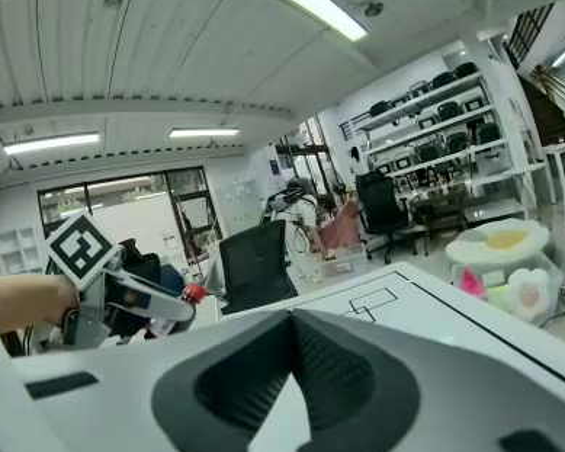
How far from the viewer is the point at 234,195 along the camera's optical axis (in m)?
4.617

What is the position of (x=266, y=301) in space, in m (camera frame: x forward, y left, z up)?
(1.383, 0.103, -0.487)

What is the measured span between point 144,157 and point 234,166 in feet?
6.272

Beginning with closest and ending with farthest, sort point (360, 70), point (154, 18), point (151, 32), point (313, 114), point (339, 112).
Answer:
point (154, 18) < point (151, 32) < point (360, 70) < point (313, 114) < point (339, 112)

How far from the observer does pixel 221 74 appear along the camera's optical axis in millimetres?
2353

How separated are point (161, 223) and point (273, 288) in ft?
11.745

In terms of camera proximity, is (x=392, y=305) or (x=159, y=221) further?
(x=159, y=221)

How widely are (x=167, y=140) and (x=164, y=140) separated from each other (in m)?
0.055

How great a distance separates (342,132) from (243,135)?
2431mm

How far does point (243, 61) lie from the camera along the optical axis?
221.3 centimetres

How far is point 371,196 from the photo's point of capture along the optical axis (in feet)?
9.173

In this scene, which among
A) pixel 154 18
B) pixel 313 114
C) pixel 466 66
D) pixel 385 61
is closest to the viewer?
pixel 154 18

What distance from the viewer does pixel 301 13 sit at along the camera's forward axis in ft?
4.711

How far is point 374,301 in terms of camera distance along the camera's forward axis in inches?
18.00

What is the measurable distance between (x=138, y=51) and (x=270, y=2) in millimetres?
1346

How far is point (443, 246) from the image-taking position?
86.64 inches

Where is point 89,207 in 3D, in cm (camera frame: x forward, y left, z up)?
(328.4, 355.6, 26.0)

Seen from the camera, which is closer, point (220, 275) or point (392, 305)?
point (392, 305)

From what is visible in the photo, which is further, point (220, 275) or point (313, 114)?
point (313, 114)

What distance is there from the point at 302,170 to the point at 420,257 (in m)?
3.401

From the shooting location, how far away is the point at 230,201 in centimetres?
456.1

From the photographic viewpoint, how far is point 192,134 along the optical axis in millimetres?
2932

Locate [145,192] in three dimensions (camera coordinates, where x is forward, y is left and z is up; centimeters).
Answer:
(394.1, 272.8, 61.7)
